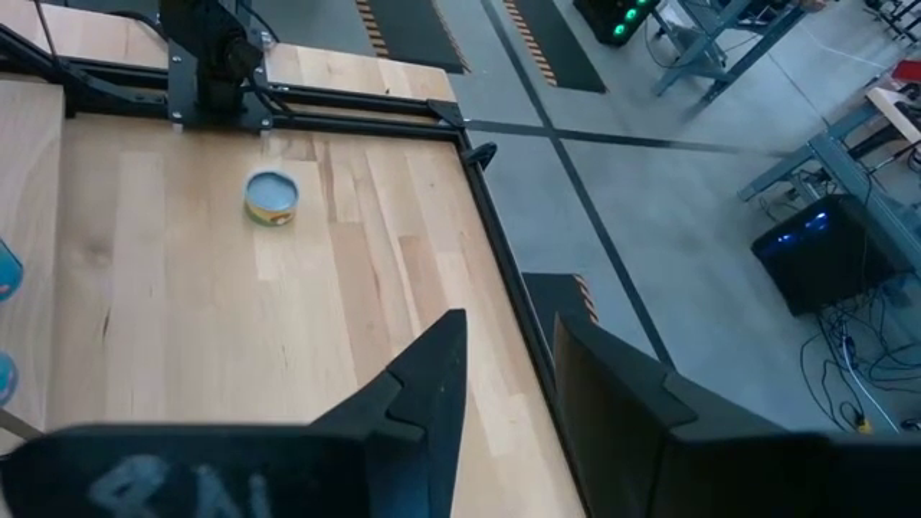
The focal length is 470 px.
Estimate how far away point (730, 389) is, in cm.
203.6
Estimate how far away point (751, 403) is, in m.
2.041
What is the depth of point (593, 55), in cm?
315.9
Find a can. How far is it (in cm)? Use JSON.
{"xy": [269, 194], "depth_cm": 57.9}
